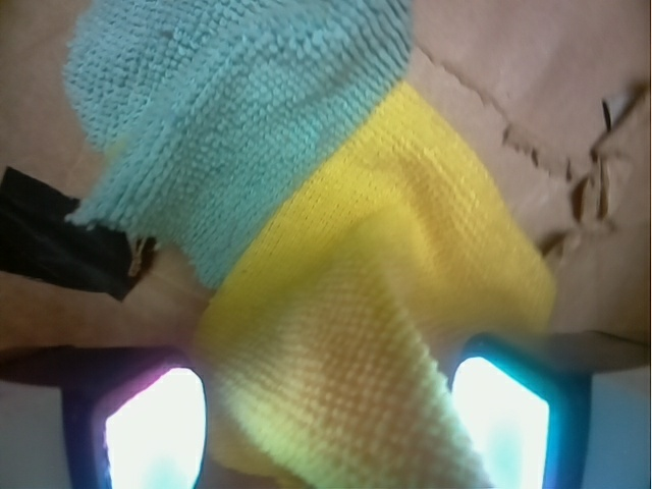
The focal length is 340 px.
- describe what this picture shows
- A close-up of teal and yellow textured cloths on a worn brown surface, with two brightly glowing gripper fingers at the bottom corners.
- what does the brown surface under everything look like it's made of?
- It looks like cardboard, with some torn spots.
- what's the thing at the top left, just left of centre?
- It's a teal cloth with a nubby, towel-like texture.
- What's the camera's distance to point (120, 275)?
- 98 mm
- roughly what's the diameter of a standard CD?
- A standard CD is 12 cm across.
